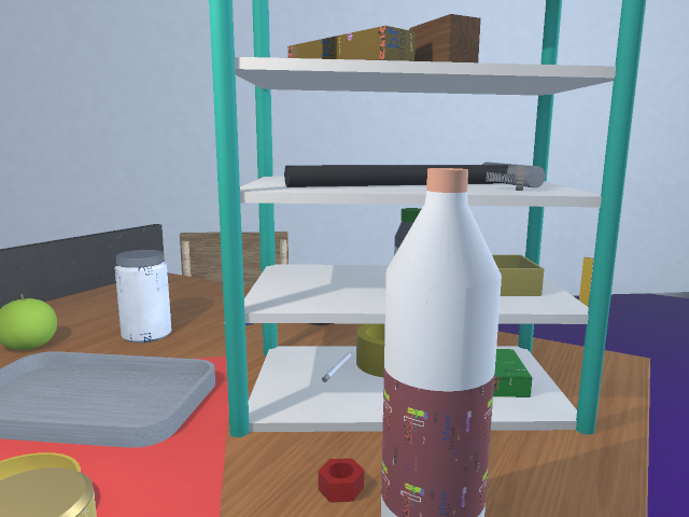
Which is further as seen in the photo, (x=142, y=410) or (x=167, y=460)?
(x=142, y=410)

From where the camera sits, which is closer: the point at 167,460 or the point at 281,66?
the point at 281,66

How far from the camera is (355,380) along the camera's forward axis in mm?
721

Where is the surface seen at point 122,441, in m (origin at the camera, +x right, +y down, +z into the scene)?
(-0.240, 0.198, 0.592)

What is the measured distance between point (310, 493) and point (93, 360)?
16.90 inches

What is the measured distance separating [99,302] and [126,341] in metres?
0.256

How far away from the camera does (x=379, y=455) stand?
57.1 centimetres

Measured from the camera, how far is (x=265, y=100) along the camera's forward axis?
0.751 metres

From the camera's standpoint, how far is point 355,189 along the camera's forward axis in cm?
60.4

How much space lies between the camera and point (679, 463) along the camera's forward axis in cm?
201.2

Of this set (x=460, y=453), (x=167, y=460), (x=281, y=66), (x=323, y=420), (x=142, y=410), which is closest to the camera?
(x=460, y=453)

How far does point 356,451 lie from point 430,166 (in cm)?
34.3

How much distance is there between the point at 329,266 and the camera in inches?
31.48

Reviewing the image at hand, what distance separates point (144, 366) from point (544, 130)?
66.2 centimetres

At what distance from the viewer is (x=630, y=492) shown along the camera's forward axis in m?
0.501

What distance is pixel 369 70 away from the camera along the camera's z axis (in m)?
0.529

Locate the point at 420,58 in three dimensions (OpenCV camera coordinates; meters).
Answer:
(0.088, -0.232, 0.613)

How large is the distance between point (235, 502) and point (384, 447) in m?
0.170

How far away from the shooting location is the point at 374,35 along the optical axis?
0.560 m

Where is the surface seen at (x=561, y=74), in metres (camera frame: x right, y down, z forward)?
(0.220, -0.186, 0.526)

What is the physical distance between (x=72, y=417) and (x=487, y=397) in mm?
506

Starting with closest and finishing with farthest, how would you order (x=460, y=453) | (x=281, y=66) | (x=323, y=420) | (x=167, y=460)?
(x=460, y=453) < (x=281, y=66) < (x=167, y=460) < (x=323, y=420)
